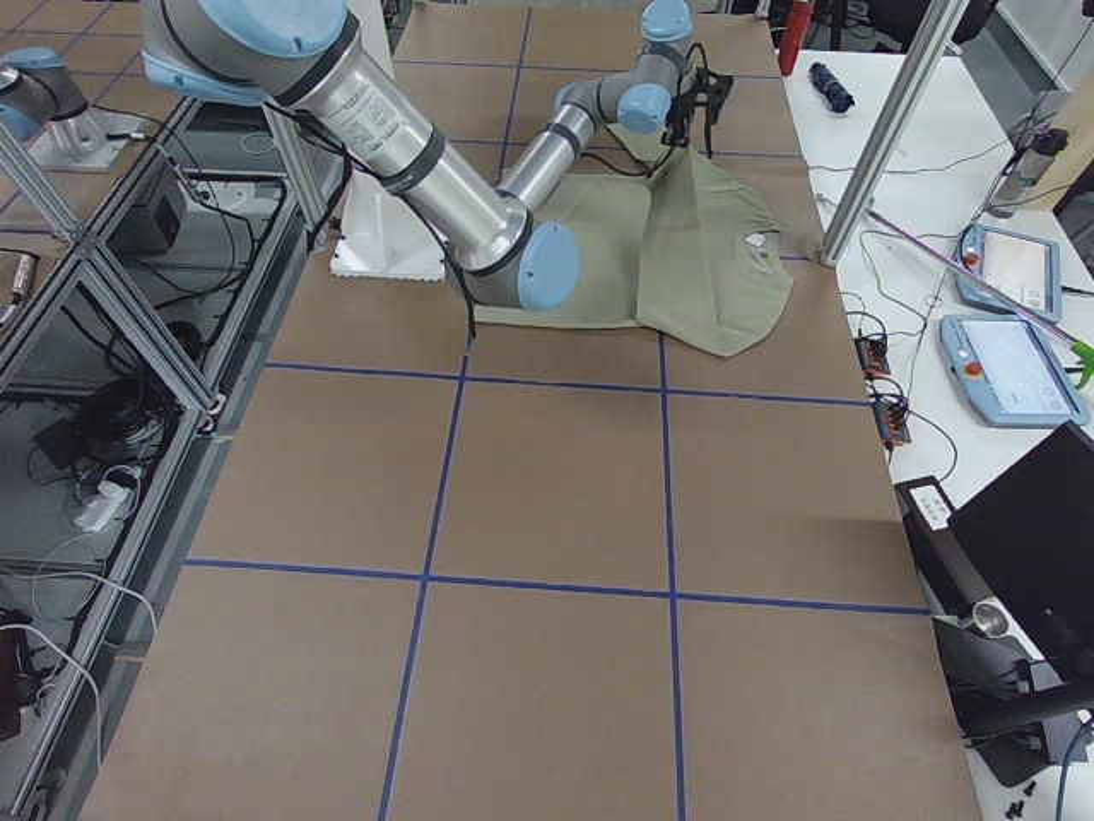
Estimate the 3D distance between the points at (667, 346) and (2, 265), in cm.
153.3
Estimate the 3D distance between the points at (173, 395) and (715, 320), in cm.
168.1
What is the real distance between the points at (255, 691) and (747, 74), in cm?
205.0
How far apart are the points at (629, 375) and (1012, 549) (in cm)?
67.1
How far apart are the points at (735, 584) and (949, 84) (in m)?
2.015
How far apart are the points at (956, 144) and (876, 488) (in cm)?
139.4
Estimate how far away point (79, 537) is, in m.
1.836
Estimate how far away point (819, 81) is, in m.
2.053
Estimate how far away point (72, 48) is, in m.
2.068
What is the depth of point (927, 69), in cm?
105.1
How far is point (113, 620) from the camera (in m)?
1.737
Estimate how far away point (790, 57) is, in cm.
206.6
